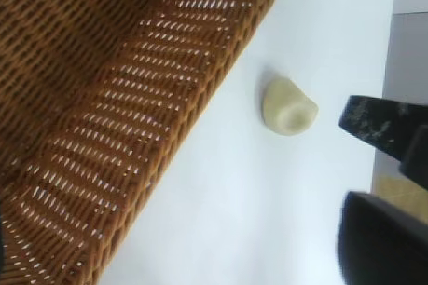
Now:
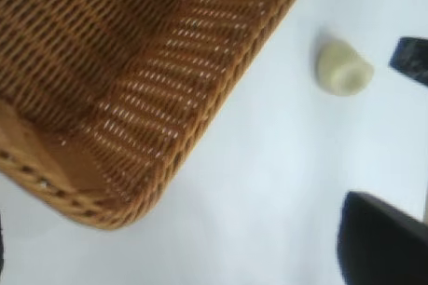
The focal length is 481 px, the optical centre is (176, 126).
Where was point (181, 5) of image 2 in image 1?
[121, 50]
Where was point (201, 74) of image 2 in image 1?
[143, 133]
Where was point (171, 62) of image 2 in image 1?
[109, 118]
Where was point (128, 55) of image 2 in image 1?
[61, 108]
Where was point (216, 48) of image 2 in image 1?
[160, 103]
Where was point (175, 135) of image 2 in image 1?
[114, 208]
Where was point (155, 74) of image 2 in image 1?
[92, 131]
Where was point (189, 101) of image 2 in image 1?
[130, 166]
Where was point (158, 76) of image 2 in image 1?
[95, 134]
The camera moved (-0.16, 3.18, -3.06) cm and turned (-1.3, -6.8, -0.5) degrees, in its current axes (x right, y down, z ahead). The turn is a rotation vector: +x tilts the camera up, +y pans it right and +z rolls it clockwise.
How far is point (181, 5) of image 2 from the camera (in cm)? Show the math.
Same point in image 1: (121, 50)
Lens distortion: small
Corrected for the turn = (121, 50) rotated by (1.3, 6.8, 0.5) degrees = (179, 39)
Parallax in y = 39 - 5 = 34 px
Pixels from centre = 39 - 126 = -87 px
Depth = (focal length · move down - pixels from centre · move ahead) / parallax = (481 · 3.18 - (-87) · (-3.06)) / 34 = (1529.58 - 266.22) / 34 = 1263.36 / 34 = 37.2 cm
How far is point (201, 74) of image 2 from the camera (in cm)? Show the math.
Same point in image 1: (143, 133)
Lens distortion: small
Corrected for the turn = (143, 133) rotated by (1.3, 6.8, 0.5) degrees = (200, 122)
Parallax in y = 122 - 74 = 48 px
Pixels from centre = 122 - 126 = -4 px
Depth = (focal length · move down - pixels from centre · move ahead) / parallax = (481 · 3.18 - (-4) · (-3.06)) / 48 = (1529.58 - 12.24) / 48 = 1517.34 / 48 = 31.6 cm
